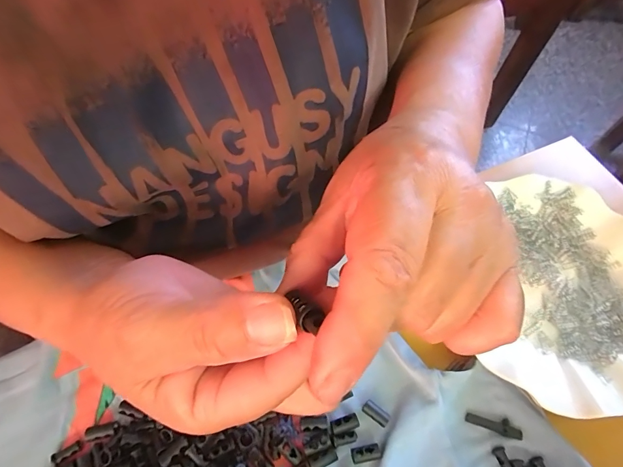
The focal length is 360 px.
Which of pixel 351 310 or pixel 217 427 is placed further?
pixel 217 427

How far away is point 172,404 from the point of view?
0.135 m

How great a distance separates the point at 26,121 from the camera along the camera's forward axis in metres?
0.162

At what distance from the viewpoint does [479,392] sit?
0.255 meters

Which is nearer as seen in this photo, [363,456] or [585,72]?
[363,456]

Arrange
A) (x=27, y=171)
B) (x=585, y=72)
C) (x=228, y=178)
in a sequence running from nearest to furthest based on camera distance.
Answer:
(x=27, y=171) → (x=228, y=178) → (x=585, y=72)

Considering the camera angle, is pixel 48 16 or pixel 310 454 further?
pixel 310 454

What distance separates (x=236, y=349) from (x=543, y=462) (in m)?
0.234

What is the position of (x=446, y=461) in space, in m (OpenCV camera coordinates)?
(0.087, 0.147, 0.235)

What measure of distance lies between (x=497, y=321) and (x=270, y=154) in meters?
0.135

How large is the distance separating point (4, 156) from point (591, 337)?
0.378 meters

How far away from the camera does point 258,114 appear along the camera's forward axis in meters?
0.191

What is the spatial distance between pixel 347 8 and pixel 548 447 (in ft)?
0.949

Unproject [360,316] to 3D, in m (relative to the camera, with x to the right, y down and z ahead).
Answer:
(0.013, 0.023, 0.099)

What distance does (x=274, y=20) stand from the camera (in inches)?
6.42

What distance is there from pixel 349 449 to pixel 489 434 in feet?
0.312

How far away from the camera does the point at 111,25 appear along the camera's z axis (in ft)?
0.528

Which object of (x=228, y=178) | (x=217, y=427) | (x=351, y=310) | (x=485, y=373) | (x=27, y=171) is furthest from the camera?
(x=485, y=373)

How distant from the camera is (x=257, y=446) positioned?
0.232 metres

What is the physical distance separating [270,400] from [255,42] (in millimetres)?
153

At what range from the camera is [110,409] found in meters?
0.244

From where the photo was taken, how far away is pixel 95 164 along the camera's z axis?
0.181 metres

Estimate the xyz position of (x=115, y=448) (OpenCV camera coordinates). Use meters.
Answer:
(-0.118, 0.130, 0.220)
